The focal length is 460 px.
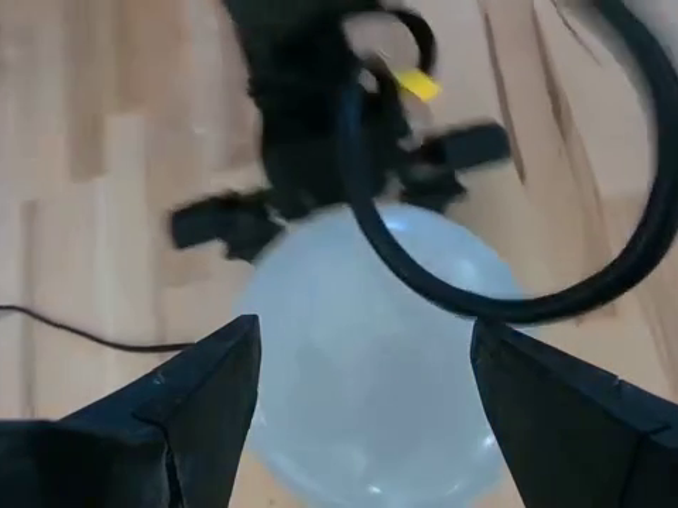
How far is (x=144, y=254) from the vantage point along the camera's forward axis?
35.5cm

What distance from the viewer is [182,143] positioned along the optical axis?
1.225ft

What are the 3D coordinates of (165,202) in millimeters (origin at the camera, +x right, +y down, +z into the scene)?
(-140, -42, 363)

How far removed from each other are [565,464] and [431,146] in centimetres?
20.1

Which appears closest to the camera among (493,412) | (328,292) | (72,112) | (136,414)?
(136,414)

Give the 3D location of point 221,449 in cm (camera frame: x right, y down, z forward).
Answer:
(-2.1, 3.5, 7.9)

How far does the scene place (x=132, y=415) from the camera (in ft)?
0.197

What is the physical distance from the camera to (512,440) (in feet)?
0.286

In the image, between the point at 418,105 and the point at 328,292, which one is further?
the point at 418,105

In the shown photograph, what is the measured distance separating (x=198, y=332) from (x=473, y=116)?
0.255m

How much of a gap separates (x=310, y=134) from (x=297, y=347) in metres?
0.100

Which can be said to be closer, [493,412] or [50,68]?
[493,412]

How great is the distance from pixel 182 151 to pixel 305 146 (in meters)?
0.197

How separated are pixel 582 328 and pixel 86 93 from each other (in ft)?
1.455

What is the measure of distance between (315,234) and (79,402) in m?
0.268

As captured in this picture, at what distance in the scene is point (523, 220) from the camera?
31.7cm

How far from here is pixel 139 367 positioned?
1.095 feet

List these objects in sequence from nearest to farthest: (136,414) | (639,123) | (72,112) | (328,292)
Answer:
(136,414)
(328,292)
(639,123)
(72,112)

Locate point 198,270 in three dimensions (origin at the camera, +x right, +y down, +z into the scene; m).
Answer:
(-0.108, 0.012, 0.345)

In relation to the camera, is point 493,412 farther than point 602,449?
Yes

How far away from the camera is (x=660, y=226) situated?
0.098 m

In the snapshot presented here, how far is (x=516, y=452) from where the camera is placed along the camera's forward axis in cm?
8.6

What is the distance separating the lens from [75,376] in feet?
1.116
